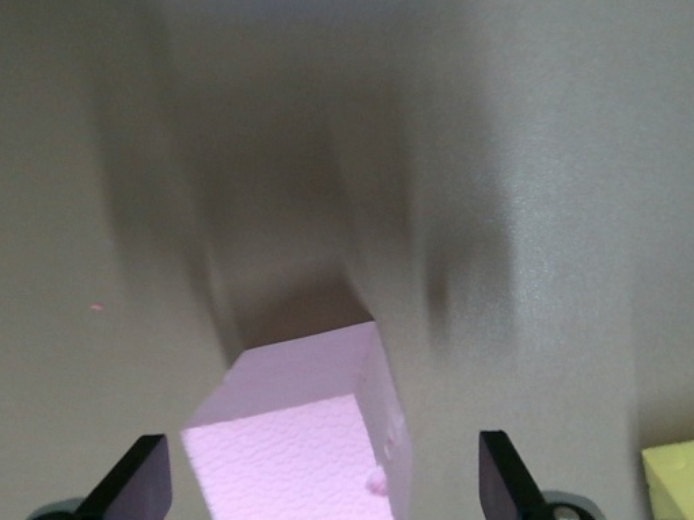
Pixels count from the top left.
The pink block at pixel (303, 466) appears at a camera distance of 158 mm.
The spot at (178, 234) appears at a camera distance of 206 mm.
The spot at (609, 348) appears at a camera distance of 195 mm.
